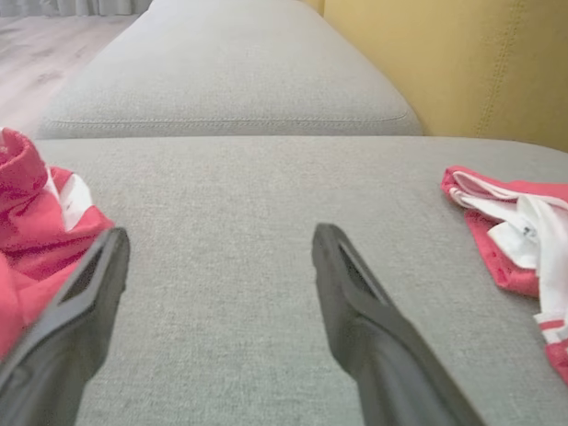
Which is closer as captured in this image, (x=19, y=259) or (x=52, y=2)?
(x=19, y=259)

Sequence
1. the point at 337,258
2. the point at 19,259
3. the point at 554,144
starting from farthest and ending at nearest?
the point at 554,144 > the point at 19,259 > the point at 337,258

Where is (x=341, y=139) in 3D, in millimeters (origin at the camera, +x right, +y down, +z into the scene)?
(55, -72, 453)

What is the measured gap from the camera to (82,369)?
0.251 ft

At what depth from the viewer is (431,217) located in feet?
1.074

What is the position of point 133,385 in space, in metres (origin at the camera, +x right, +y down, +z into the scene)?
(-0.066, 0.075, 0.191)

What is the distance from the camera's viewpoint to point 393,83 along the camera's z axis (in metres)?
0.823

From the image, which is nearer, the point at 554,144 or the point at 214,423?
the point at 214,423

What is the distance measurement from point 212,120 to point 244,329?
1.391 feet

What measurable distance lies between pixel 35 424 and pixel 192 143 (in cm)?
38.3

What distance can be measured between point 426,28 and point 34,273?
0.676m

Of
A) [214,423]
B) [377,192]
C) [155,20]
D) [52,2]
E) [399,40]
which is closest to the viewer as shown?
[214,423]

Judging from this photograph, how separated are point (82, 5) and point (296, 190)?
12.166ft

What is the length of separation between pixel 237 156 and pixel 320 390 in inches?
9.35

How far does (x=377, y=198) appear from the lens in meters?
0.344

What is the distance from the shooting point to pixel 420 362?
0.073 metres

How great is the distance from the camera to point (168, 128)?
1.938ft

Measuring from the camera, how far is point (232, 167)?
370 mm

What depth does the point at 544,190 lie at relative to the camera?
0.315 metres

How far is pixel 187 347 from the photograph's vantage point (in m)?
0.211

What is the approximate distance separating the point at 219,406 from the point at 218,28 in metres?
0.909

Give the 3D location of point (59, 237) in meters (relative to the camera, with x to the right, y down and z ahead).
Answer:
(-0.123, 0.014, 0.234)

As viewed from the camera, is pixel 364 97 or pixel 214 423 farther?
pixel 364 97
